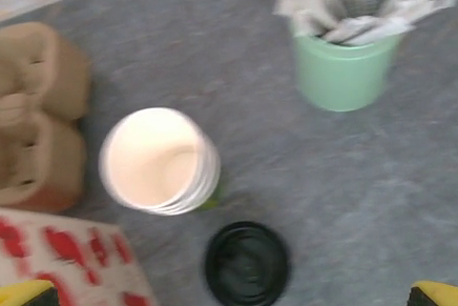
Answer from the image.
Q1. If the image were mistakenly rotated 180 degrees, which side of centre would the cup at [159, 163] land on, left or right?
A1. Right

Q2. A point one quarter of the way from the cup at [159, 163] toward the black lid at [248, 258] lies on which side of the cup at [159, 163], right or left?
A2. Right

